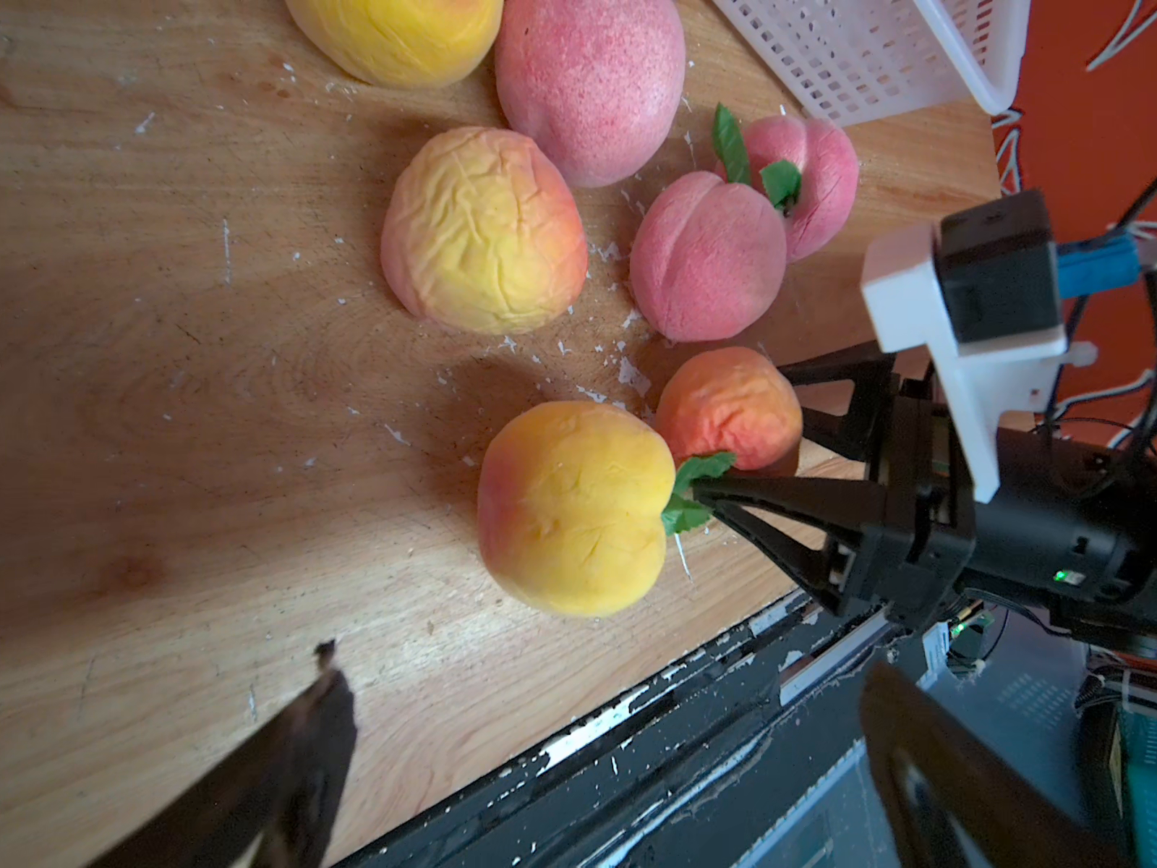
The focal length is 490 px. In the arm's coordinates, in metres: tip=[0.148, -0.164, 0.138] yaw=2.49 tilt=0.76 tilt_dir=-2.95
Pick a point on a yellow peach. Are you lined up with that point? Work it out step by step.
Yellow peach: pixel (576, 483)
Going straight down, the gripper lands at: (430, 573)
Offset right in the image ≈ 0.030 m
Offset up in the image ≈ 0.035 m
Image right, in the arm's axes = (cos(yaw), sin(yaw)) = (cos(2.49), sin(2.49)) = (-0.795, 0.606)
Image up, in the arm's axes = (-sin(yaw), cos(yaw)) = (-0.606, -0.795)
Move = offset right * image right + offset up * image up = 0.030 * (-0.795, 0.606) + 0.035 * (-0.606, -0.795) = (-0.045, -0.010) m
Target = tip + move = (0.148, -0.164) + (-0.045, -0.010) = (0.103, -0.174) m
Length of the move = sqrt((-0.045)^2 + (-0.010)^2) = 0.046 m
Lined up (within 0.02 m)? 0.046 >= 0.02, so no
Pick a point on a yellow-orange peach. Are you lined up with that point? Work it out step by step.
Yellow-orange peach: pixel (730, 408)
Going straight down, the gripper lands at: (430, 573)
Offset right in the image ≈ 0.107 m
Offset up in the image ≈ 0.063 m
Image right, in the arm's axes = (cos(yaw), sin(yaw)) = (cos(2.49), sin(2.49)) = (-0.795, 0.606)
Image up, in the arm's axes = (-sin(yaw), cos(yaw)) = (-0.606, -0.795)
Move = offset right * image right + offset up * image up = 0.107 * (-0.795, 0.606) + 0.063 * (-0.606, -0.795) = (-0.123, 0.015) m
Target = tip + move = (0.148, -0.164) + (-0.123, 0.015) = (0.025, -0.149) m
Length of the move = sqrt((-0.123)^2 + 0.015^2) = 0.124 m
Lined up (within 0.02 m)? 0.124 >= 0.02, so no
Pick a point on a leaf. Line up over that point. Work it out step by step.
Leaf: pixel (730, 149)
Going straight down, the gripper lands at: (430, 573)
Offset right in the image ≈ 0.121 m
Offset up in the image ≈ 0.179 m
Image right, in the arm's axes = (cos(yaw), sin(yaw)) = (cos(2.49), sin(2.49)) = (-0.795, 0.606)
Image up, in the arm's axes = (-sin(yaw), cos(yaw)) = (-0.606, -0.795)
Move = offset right * image right + offset up * image up = 0.121 * (-0.795, 0.606) + 0.179 * (-0.606, -0.795) = (-0.205, -0.069) m
Target = tip + move = (0.148, -0.164) + (-0.205, -0.069) = (-0.057, -0.233) m
Length of the move = sqrt((-0.205)^2 + (-0.069)^2) = 0.216 m
Lined up already (within 0.02 m)? 0.216 >= 0.02, so no
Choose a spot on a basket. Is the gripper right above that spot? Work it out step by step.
Basket: pixel (865, 58)
Going straight down, the gripper lands at: (430, 573)
Offset right in the image ≈ 0.232 m
Offset up in the image ≈ 0.264 m
Image right, in the arm's axes = (cos(yaw), sin(yaw)) = (cos(2.49), sin(2.49)) = (-0.795, 0.606)
Image up, in the arm's axes = (-sin(yaw), cos(yaw)) = (-0.606, -0.795)
Move = offset right * image right + offset up * image up = 0.232 * (-0.795, 0.606) + 0.264 * (-0.606, -0.795) = (-0.344, -0.069) m
Target = tip + move = (0.148, -0.164) + (-0.344, -0.069) = (-0.196, -0.233) m
Length of the move = sqrt((-0.344)^2 + (-0.069)^2) = 0.351 m
Lined up (within 0.02 m)? 0.351 >= 0.02, so no
